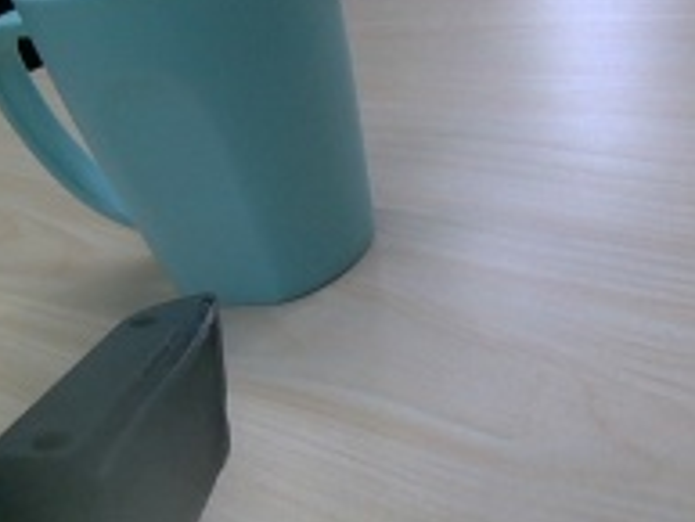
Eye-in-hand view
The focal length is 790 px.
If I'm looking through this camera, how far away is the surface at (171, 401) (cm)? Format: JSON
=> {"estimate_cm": 8}
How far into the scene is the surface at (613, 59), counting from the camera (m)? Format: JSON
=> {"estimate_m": 0.35}
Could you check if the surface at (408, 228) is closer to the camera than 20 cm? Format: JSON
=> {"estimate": false}
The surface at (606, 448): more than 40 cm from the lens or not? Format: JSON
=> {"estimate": false}
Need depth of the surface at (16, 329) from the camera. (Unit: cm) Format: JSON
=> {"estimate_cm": 27}
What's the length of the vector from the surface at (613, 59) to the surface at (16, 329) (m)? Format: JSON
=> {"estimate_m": 0.27}
